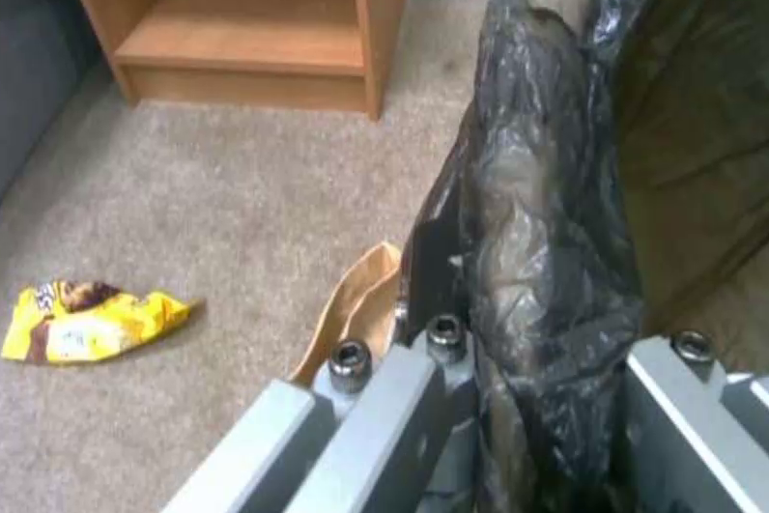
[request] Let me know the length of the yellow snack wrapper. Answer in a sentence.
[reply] That's around 16.7 cm.
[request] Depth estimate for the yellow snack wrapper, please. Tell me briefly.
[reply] Approximately 47.5 cm.
